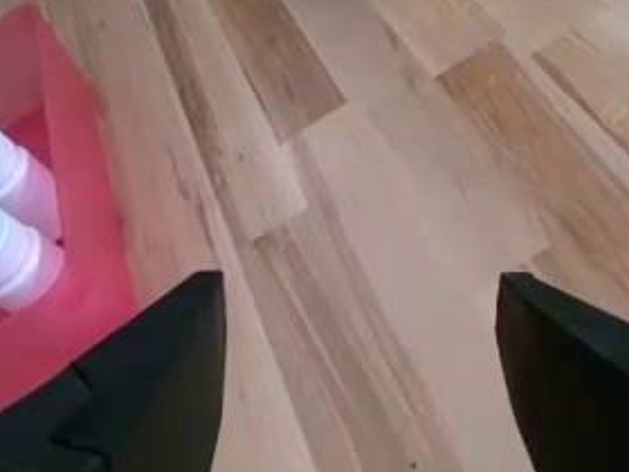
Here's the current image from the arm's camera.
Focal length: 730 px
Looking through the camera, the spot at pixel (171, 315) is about 9.0 centimeters away.
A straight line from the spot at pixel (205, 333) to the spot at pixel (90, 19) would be 52.7 centimeters long.
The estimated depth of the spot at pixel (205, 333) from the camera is 9.0 centimeters.
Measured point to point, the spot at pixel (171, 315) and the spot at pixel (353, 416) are 22.3 centimeters apart.
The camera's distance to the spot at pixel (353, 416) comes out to 30.2 centimeters.
